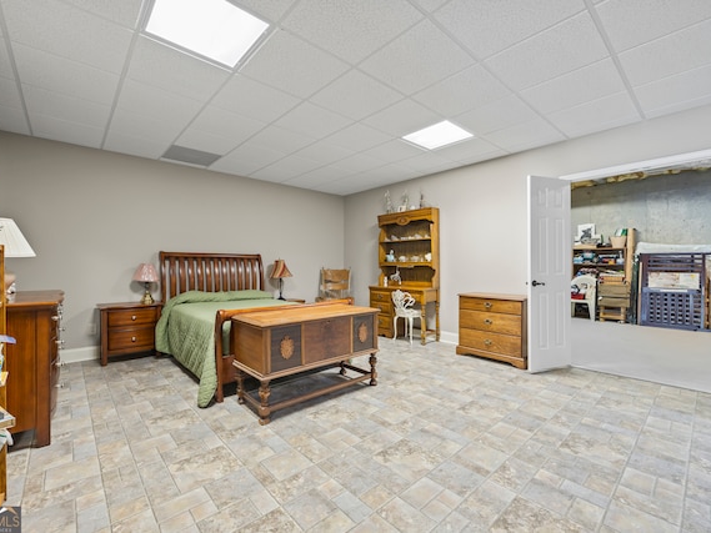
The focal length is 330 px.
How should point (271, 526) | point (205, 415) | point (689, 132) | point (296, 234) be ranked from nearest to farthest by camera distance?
point (271, 526), point (205, 415), point (689, 132), point (296, 234)

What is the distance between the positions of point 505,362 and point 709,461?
2052mm

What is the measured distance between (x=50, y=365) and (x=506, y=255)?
16.2ft

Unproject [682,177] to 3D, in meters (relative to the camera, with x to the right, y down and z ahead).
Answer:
(6.54, -1.78, 7.01)

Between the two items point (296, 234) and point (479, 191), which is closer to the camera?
point (479, 191)

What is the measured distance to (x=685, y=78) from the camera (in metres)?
2.78

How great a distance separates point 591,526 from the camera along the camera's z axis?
1.61 meters

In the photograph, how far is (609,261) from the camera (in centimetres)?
779

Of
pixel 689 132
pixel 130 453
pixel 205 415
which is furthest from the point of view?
pixel 689 132

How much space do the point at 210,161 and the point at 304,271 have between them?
2569 mm

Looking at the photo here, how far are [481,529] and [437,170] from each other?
4.69 m

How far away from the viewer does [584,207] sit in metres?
8.28

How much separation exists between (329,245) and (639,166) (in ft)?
15.8

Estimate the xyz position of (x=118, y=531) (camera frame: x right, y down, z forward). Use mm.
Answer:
(-1091, 1214, 1485)

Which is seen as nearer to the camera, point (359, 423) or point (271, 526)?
point (271, 526)

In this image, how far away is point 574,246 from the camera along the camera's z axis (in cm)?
811

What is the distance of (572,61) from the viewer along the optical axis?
2517 mm

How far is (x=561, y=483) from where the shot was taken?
75.6 inches

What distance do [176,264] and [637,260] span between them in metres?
9.09

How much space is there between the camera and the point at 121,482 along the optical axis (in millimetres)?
1832

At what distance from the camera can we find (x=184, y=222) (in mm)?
4919

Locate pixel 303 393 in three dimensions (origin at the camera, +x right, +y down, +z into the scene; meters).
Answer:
(-0.51, 1.22, 3.17)

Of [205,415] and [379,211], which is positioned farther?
[379,211]
